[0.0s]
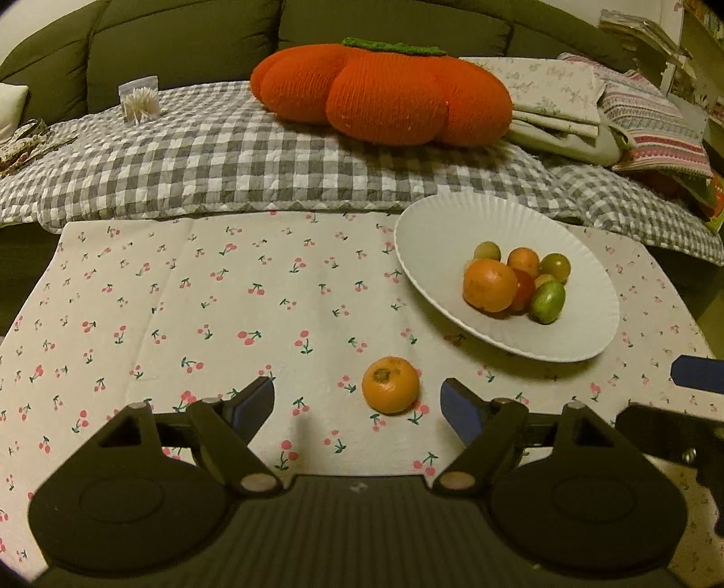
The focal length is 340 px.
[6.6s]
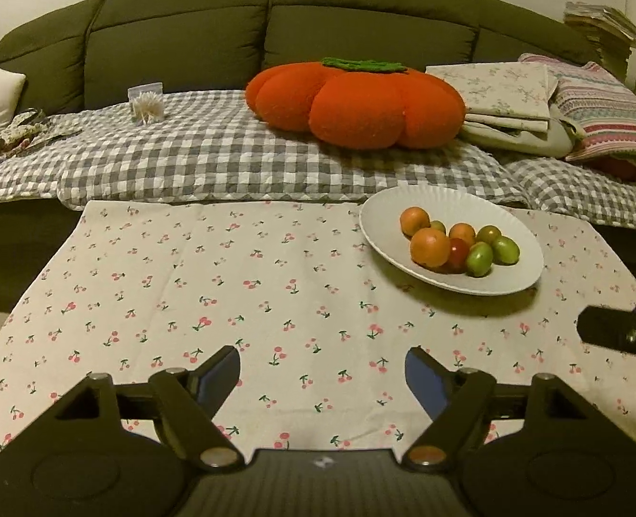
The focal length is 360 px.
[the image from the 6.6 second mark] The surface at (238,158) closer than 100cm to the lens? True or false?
True.
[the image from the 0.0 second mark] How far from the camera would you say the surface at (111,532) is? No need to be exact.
4cm.
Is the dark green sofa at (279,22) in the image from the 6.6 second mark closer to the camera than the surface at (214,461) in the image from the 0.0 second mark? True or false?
False.
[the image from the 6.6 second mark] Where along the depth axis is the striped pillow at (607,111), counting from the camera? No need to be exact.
53cm.
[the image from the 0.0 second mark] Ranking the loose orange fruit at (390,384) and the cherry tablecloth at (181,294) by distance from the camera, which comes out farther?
The cherry tablecloth.
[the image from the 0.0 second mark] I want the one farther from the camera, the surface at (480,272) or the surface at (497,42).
The surface at (497,42).
